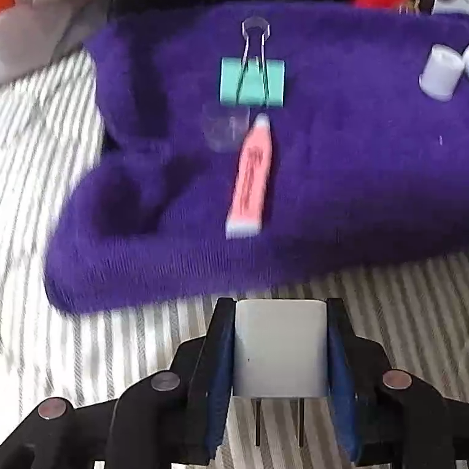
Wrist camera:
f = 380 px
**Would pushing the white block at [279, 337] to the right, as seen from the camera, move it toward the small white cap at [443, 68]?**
yes

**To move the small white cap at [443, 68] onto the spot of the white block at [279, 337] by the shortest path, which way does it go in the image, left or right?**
left

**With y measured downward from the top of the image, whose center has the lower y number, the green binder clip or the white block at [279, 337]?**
the green binder clip

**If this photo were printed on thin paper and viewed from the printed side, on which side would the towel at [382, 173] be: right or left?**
right

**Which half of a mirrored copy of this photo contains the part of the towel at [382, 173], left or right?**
left

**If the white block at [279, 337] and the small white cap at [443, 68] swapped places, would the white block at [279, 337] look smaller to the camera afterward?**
yes

